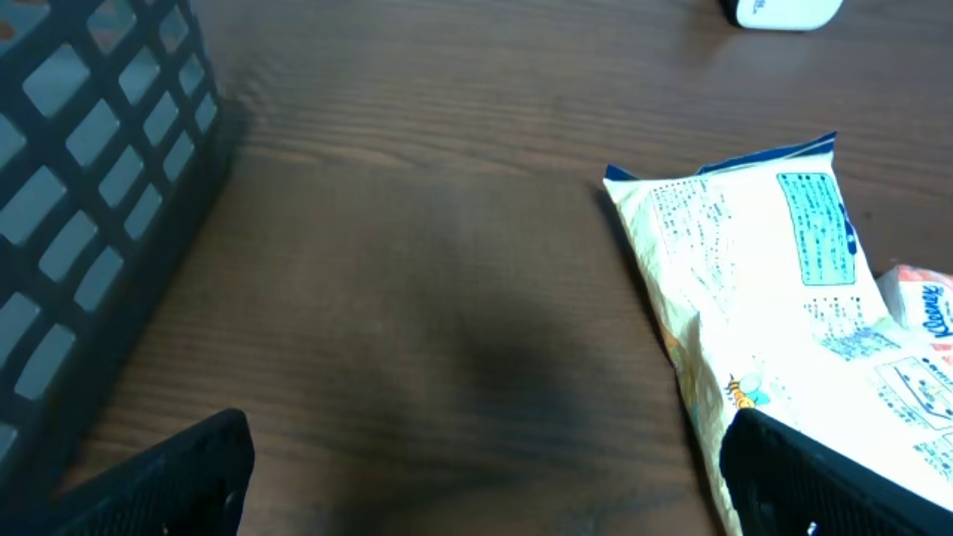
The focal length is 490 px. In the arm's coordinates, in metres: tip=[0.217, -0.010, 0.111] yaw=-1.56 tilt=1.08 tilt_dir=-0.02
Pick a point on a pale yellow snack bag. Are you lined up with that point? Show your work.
Pale yellow snack bag: at (760, 283)
Spot straight below the gripper: (462, 525)
Gap right in the image ≈ 0.133 m
Gap up in the image ≈ 0.095 m
Image right, in the arm's axes = (cos(yaw), sin(yaw)) = (cos(-1.56), sin(-1.56)) = (0.011, -1.000)
Image up, in the arm's axes = (-sin(yaw), cos(yaw)) = (1.000, 0.011)
Move = gap right × image right + gap up × image up = 0.133 × (0.011, -1.000) + 0.095 × (1.000, 0.011) = (0.096, -0.132) m
New position = tip + move = (0.217, -0.010) + (0.096, -0.132) = (0.313, -0.142) m
Distance to move = √(0.096² + (-0.132)²) = 0.163 m
Lined up (within 0.02 m)? 0.163 ≥ 0.02, so no
